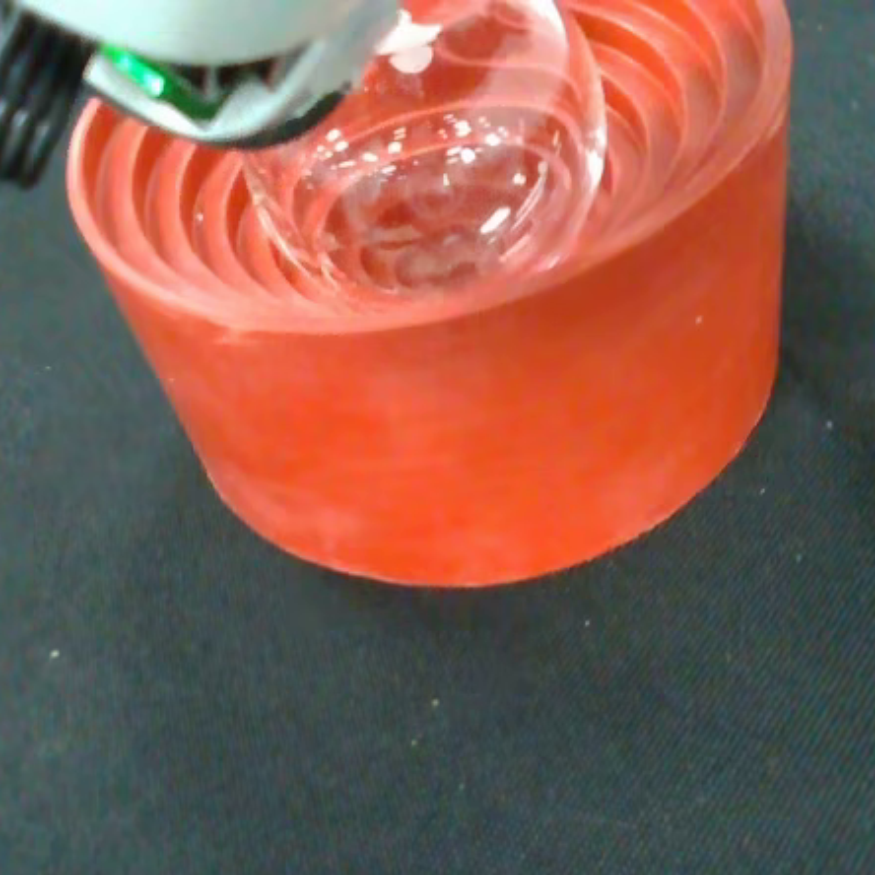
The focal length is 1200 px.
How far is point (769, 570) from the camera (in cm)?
15.8
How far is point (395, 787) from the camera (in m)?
0.148
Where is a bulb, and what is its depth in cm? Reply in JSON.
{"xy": [442, 166], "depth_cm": 15.9}
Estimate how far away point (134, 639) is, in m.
0.171
